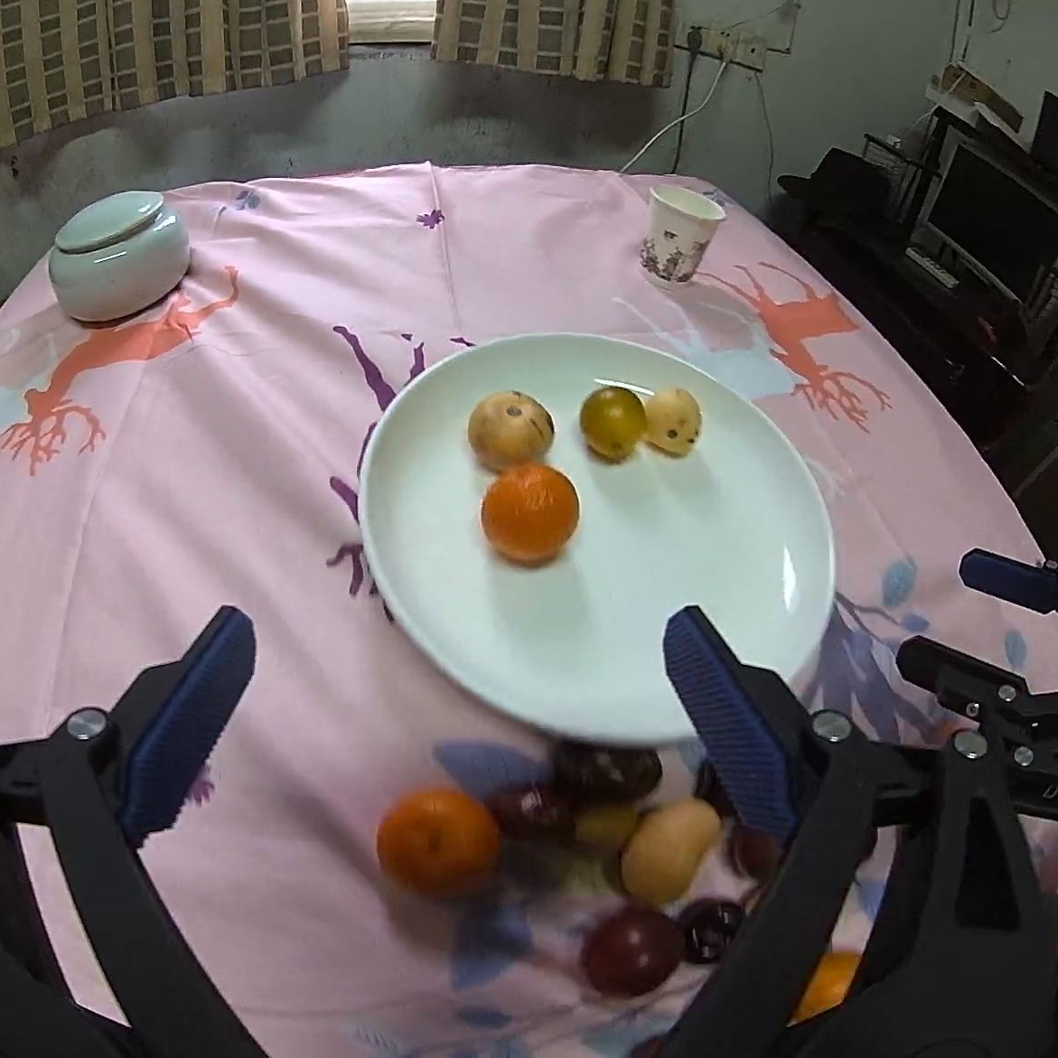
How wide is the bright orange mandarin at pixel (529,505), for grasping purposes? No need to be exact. Around 4 cm.
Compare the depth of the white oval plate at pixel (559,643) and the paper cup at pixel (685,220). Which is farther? The paper cup.
